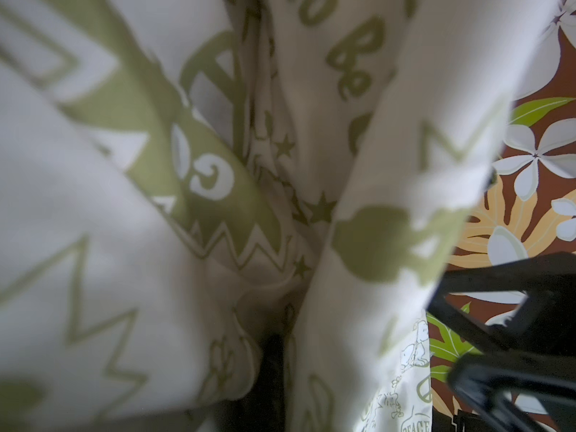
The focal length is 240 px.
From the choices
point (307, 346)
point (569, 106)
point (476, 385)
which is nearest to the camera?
point (307, 346)

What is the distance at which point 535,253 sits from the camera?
504 mm

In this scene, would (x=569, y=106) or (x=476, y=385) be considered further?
(x=569, y=106)

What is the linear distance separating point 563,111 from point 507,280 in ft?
1.89

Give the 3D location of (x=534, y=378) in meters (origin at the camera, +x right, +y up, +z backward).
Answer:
(0.079, -0.049, -0.080)

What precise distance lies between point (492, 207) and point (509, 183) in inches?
2.14

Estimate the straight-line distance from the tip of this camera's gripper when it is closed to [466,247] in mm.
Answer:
633

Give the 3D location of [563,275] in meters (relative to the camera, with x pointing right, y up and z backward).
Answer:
(0.130, -0.026, -0.117)

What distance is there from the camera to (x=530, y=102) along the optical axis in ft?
1.60

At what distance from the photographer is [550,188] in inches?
19.03

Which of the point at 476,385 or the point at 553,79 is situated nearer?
the point at 476,385

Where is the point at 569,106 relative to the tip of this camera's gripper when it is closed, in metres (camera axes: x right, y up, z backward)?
(0.525, 0.241, -0.364)

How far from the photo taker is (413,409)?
21.5 centimetres

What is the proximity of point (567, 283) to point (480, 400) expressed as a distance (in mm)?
76

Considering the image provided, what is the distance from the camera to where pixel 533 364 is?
0.270 feet

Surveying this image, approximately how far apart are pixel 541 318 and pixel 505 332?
0.02 meters

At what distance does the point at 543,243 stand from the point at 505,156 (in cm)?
17.8

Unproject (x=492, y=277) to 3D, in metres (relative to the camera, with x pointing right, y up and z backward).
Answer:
(0.100, -0.028, -0.121)

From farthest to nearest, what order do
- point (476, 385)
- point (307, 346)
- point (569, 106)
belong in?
point (569, 106) → point (476, 385) → point (307, 346)

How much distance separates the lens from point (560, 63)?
1.517 ft

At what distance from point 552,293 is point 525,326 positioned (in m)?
0.02

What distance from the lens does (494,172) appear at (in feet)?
1.74

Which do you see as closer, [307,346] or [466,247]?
[307,346]

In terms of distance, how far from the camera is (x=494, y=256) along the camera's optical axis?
54.4 centimetres

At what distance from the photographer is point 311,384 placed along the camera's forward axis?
6.2 cm

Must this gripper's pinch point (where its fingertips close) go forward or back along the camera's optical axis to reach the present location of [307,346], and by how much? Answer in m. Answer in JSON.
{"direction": "back", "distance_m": 0.033}
